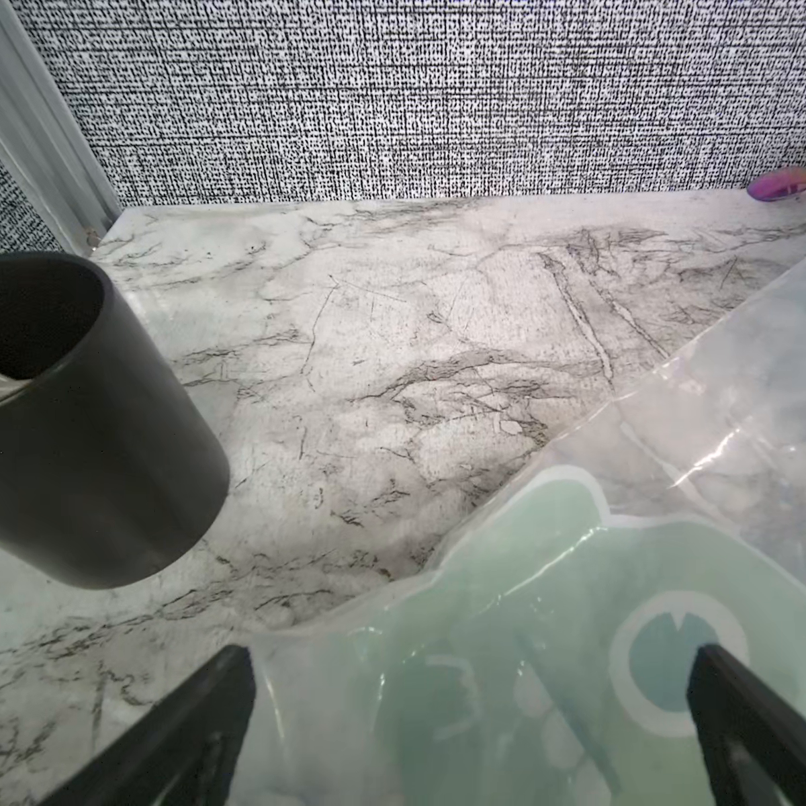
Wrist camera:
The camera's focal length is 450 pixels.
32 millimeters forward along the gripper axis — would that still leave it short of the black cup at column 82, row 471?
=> yep
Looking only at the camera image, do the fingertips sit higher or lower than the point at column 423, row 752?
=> higher
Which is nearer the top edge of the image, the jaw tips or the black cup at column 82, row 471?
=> the black cup at column 82, row 471
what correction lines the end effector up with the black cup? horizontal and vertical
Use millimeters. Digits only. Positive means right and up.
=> (-121, 7)
